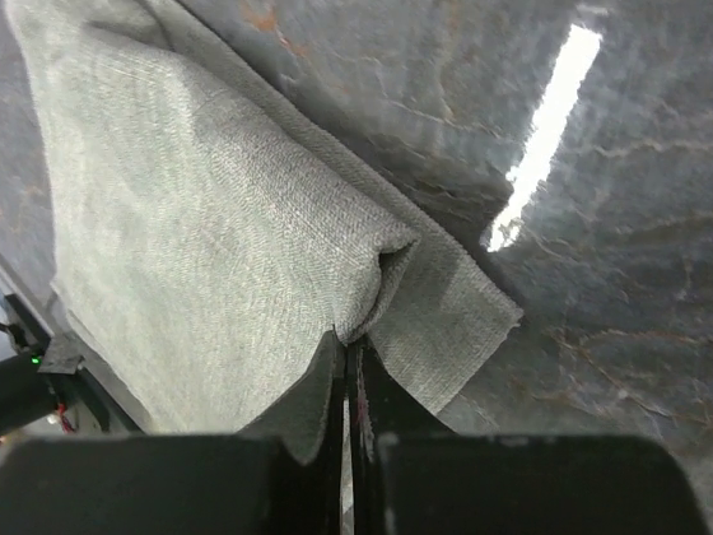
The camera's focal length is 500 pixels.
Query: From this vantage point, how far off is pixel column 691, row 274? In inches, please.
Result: 3.9 inches.
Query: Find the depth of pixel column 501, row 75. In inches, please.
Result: 4.4 inches.
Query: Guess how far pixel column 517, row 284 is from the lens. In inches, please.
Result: 4.9 inches.
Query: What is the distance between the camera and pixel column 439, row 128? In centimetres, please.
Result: 12.5 centimetres.
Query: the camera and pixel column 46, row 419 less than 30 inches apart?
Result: Yep.
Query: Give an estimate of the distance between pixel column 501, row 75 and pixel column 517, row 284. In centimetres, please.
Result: 4.9 centimetres.
